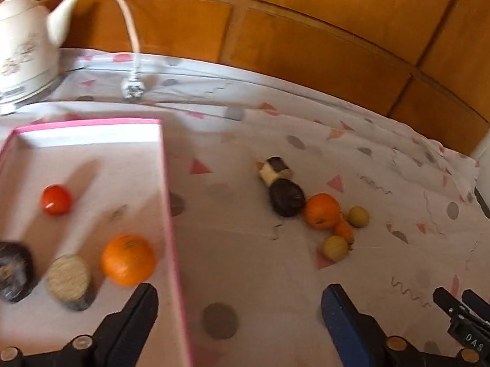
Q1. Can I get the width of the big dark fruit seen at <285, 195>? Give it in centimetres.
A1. 3.8 centimetres

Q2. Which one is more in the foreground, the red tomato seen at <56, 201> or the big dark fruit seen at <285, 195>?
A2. the red tomato

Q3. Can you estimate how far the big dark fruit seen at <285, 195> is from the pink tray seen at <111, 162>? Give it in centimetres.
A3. 18.8 centimetres

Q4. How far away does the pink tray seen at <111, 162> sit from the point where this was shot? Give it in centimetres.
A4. 26.7 centimetres

